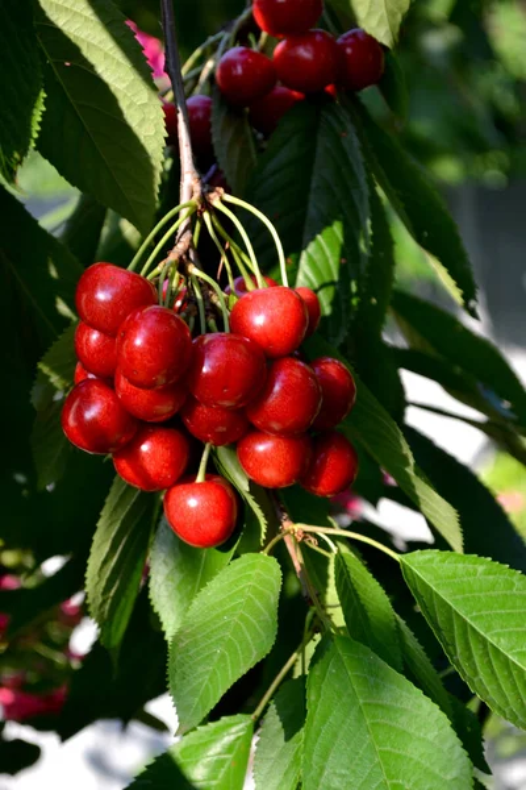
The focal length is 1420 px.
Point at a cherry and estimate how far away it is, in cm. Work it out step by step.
Location: (154, 348)
Edge pixels: (147, 389), (158, 306)
Size in the image = √((158 − 147)² + (389 − 306)²) = 84 px
Real size ≈ 2.3 cm
Distance from the camera = focal length × real size / size in the image = 1420 × 2.3 / 84 = 38.9 cm
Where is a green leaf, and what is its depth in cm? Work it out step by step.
Location: (224, 635)
Edge pixels: (179, 728), (267, 557)
Size in the image = √((267 − 179)² + (728 − 557)²) = 192 px
Real size ≈ 5.5 cm
Distance from the camera = focal length × real size / size in the image = 1420 × 5.5 / 192 = 40.7 cm
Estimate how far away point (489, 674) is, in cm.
40.2
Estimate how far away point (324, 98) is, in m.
0.543
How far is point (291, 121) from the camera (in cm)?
52.9
